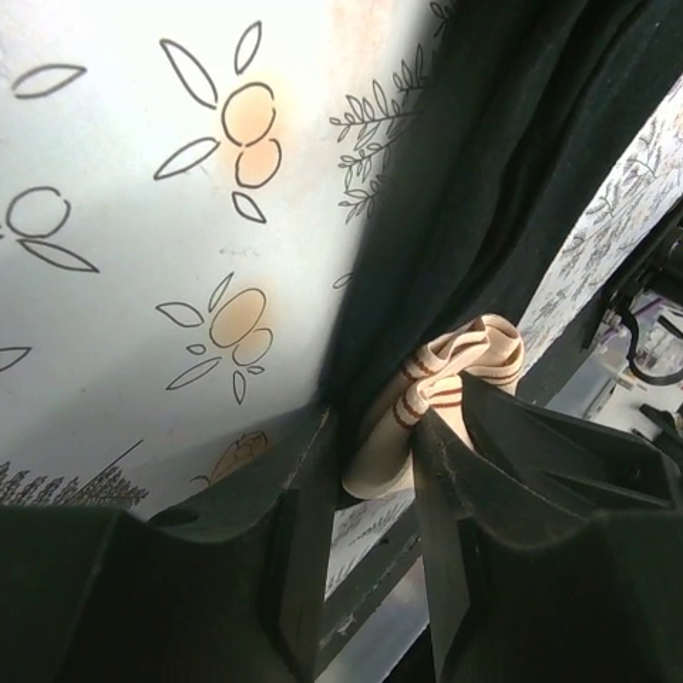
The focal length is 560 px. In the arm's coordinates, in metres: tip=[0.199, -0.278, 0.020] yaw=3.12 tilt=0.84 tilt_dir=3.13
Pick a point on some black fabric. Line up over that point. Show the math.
Black fabric: at (545, 88)
Spot straight below the gripper: (372, 414)
Error right in the image ≈ 0.050 m
Error up in the image ≈ 0.071 m
Image right, in the arm's axes = (cos(yaw), sin(yaw)) = (cos(3.12), sin(3.12)) = (-1.000, 0.022)
Image up, in the arm's axes = (-sin(yaw), cos(yaw)) = (-0.022, -1.000)
Move = error right × image right + error up × image up = 0.050 × (-1.000, 0.022) + 0.071 × (-0.022, -1.000) = (-0.052, -0.070) m
Target = tip + move = (0.199, -0.278) + (-0.052, -0.070) = (0.147, -0.348) m
Distance to move = √((-0.052)² + (-0.070)²) = 0.087 m
Lined up to begin with (within 0.02 m)? 0.087 ≥ 0.02, so no
